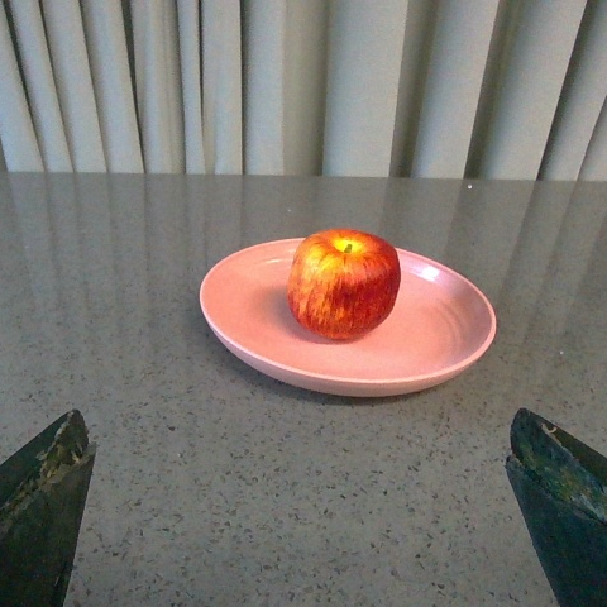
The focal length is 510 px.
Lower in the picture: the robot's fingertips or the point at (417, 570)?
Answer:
The point at (417, 570) is lower in the picture.
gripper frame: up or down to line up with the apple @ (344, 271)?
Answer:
Go down.
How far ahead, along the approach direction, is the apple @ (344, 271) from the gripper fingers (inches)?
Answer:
7.4 in ahead.
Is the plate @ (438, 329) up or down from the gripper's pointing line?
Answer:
Move the gripper down.
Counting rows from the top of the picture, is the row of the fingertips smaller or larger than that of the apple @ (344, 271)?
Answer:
The row number is larger for the fingertips.
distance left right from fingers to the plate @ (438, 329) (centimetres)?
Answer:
Estimate: 12.3 cm to the right.
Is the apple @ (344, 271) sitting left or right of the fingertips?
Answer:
right
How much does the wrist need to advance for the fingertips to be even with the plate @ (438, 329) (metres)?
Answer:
Estimated 0.214 m.
